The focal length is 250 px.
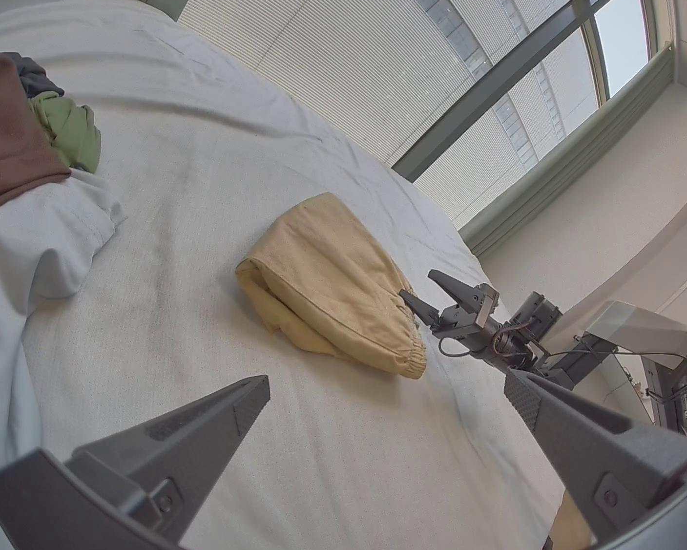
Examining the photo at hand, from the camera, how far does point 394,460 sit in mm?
232

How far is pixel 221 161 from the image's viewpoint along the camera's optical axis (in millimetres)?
342

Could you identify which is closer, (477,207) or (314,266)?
(314,266)

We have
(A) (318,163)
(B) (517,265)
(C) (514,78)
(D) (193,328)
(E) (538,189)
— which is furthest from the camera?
(B) (517,265)

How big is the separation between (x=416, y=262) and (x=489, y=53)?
134.3 centimetres

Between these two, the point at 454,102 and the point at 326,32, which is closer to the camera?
the point at 326,32

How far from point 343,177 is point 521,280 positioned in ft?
5.742

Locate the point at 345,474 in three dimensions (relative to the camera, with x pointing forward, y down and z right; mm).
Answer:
(196, 179, -3)

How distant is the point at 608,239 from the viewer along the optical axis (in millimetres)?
1204

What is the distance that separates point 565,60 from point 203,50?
6.316 feet

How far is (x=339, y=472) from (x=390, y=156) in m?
1.453

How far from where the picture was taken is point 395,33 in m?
0.834

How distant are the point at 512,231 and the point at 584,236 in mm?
574

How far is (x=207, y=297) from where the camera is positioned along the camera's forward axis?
222mm

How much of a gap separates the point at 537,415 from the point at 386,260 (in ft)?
1.163

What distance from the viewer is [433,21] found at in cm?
79.1

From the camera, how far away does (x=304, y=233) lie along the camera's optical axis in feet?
0.953

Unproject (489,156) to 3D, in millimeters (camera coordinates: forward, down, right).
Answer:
(1332, -756, 916)

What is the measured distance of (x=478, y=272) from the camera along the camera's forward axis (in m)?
1.054

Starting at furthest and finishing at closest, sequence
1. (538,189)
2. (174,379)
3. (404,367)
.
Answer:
(538,189)
(404,367)
(174,379)

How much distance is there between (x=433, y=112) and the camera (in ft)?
3.864

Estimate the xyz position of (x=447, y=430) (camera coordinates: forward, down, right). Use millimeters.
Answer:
(305, 221, 138)

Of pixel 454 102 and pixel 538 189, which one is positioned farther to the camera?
pixel 538 189
